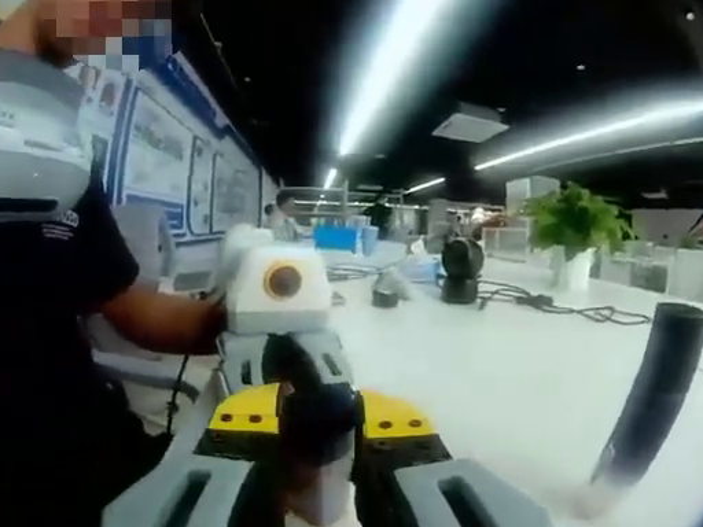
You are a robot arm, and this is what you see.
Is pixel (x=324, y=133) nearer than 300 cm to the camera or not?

no

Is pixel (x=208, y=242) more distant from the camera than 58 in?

yes

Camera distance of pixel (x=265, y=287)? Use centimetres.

Close to 18.5 cm.

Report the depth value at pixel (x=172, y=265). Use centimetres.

147.4 cm from the camera.

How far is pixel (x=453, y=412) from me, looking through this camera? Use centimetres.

That's 21.7 cm.

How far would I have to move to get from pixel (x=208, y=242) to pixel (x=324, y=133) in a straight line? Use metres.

I get 2.655 m.

